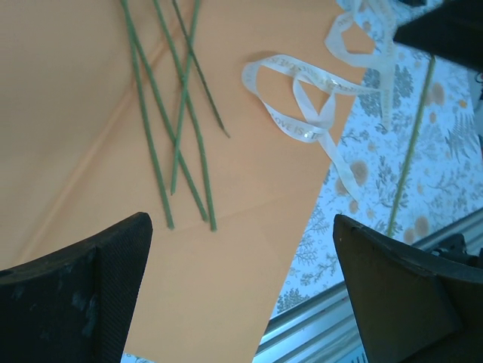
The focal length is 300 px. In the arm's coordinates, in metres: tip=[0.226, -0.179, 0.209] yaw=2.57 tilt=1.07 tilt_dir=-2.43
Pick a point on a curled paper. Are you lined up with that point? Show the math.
Curled paper: at (314, 130)
Going straight down, the gripper lands at: (160, 220)
Offset right in the picture ≈ 0.213 m
Offset up in the picture ≈ 0.129 m
Picture right, in the arm's axes = (cos(yaw), sin(yaw)) = (cos(2.57), sin(2.57)) = (-0.841, 0.541)
Picture up, in the arm's axes = (-sin(yaw), cos(yaw)) = (-0.541, -0.841)
Move = offset right × picture right + offset up × picture up = 0.213 × (-0.841, 0.541) + 0.129 × (-0.541, -0.841) = (-0.249, 0.007) m
Goal = tip + move = (0.226, -0.179) + (-0.249, 0.007) = (-0.023, -0.172) m
Distance to move = √((-0.249)² + 0.007²) = 0.249 m
Lined up (within 0.02 m)? 0.249 ≥ 0.02, so no
